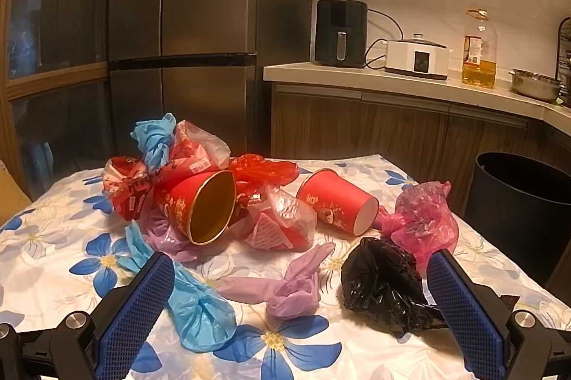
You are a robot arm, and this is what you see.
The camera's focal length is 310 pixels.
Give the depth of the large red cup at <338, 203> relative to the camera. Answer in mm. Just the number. 359
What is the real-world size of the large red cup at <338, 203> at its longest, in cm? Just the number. 9.9
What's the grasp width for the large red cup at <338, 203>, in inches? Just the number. 2.2
